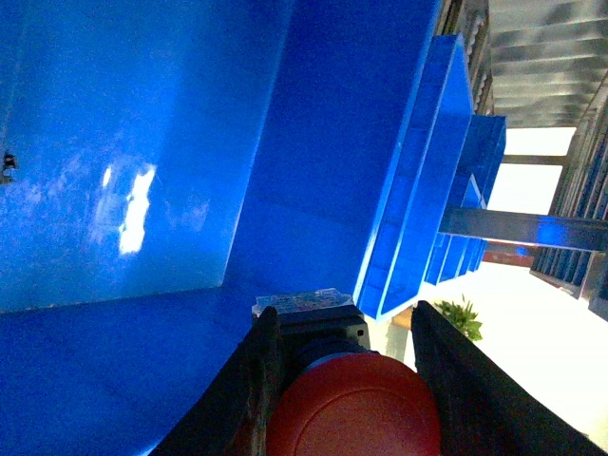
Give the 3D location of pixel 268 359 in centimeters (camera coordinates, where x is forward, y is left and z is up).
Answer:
(7.3, 0.7, -2.4)

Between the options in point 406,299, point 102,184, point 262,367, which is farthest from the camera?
point 406,299

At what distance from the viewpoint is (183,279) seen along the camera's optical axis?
0.392 metres

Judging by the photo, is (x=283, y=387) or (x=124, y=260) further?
(x=124, y=260)

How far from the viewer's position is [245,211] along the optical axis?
1.532 feet

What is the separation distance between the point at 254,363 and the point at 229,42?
384 millimetres

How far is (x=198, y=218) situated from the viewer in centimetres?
39.4

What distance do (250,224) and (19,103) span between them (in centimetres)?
26.4

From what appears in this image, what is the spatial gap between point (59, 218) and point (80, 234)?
20mm

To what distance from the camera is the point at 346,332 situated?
3.99 inches

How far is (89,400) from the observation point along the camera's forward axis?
0.201m

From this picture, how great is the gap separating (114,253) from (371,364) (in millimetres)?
296

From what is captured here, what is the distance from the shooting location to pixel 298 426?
73 mm

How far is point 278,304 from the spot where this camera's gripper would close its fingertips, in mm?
18

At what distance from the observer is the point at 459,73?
0.665 m

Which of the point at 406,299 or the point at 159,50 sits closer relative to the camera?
the point at 159,50

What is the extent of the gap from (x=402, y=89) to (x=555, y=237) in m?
0.625

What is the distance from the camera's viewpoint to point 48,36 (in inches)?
9.76

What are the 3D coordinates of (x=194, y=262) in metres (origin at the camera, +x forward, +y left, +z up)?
(0.399, 0.115, -0.031)

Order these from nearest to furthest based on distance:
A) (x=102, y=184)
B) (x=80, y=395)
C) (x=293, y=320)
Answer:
(x=293, y=320), (x=80, y=395), (x=102, y=184)

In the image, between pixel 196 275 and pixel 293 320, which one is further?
pixel 196 275

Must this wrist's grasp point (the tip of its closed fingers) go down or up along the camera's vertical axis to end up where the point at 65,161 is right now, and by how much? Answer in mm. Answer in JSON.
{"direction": "up", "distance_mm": 73}

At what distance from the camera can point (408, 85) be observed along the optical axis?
15.49 inches

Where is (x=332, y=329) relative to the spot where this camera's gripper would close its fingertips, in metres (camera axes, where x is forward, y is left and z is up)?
(-0.002, 0.001, -0.004)

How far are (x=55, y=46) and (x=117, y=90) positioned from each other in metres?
0.049

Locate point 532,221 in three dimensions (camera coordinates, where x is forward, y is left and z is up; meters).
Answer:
(0.855, -0.519, 0.027)

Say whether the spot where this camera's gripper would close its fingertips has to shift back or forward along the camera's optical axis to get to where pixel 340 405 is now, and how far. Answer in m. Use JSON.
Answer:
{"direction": "back", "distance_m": 0.028}
